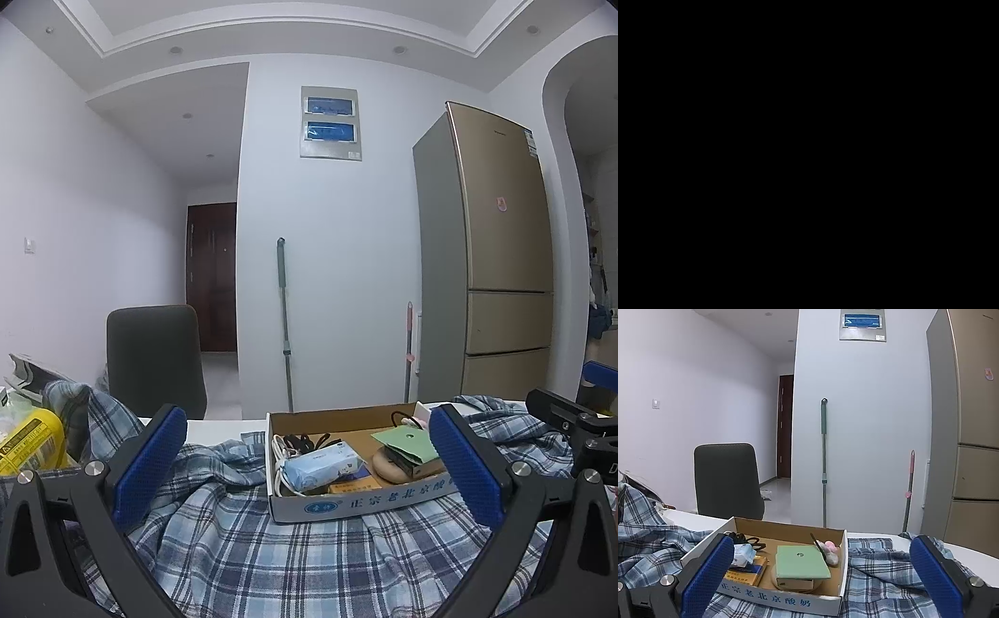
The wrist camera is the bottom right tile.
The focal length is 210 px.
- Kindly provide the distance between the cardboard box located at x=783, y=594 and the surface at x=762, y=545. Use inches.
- around 6.0 inches
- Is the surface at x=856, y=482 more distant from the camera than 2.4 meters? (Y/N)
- N
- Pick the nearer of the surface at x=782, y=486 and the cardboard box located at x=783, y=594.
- the cardboard box located at x=783, y=594
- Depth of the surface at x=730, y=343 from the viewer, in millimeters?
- around 2425 millimeters
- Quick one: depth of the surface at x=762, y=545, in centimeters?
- around 36.0 centimeters
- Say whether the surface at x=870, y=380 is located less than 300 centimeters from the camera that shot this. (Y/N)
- Y
